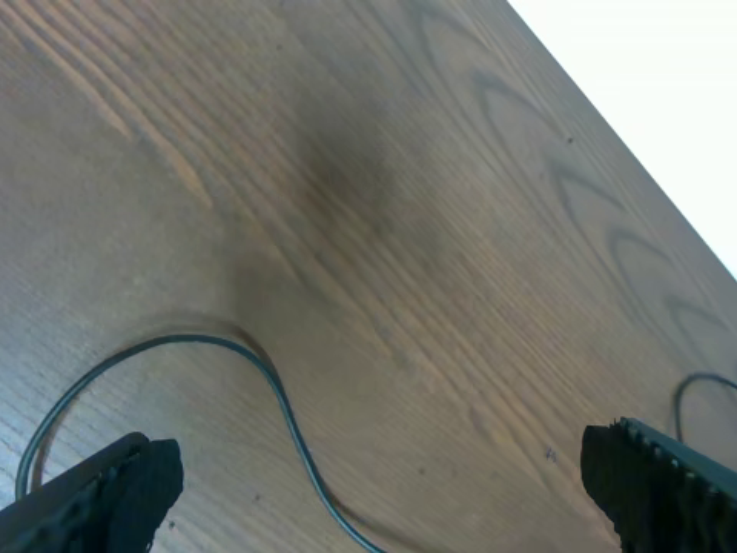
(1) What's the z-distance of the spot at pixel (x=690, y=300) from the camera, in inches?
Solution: 21.1 inches.
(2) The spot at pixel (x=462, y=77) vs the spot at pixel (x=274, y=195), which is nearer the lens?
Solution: The spot at pixel (x=274, y=195).
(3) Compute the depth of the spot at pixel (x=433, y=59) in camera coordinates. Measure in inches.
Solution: 16.6 inches.
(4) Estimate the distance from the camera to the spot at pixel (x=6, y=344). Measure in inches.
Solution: 10.4 inches.
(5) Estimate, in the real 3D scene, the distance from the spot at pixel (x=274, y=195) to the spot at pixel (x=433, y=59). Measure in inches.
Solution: 7.6 inches.
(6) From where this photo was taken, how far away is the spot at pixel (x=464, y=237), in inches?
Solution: 16.1 inches.
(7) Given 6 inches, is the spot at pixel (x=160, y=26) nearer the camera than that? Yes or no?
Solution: No.
